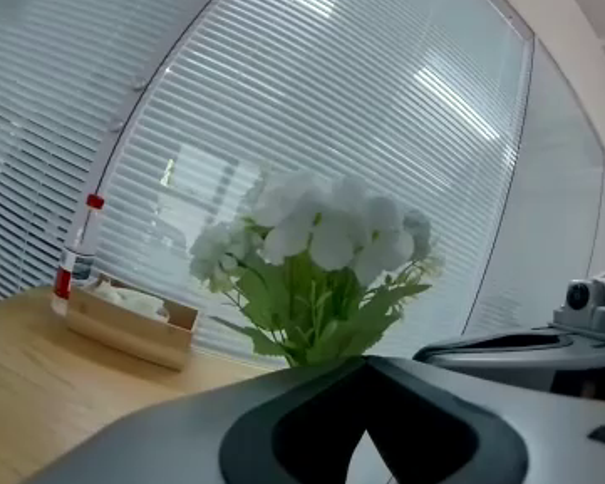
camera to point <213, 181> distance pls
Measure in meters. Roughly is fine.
0.54
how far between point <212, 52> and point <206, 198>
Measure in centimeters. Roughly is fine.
33
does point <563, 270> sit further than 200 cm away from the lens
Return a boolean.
false
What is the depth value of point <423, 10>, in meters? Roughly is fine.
0.58
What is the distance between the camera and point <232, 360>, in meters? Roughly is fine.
0.54
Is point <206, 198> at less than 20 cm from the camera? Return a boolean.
false
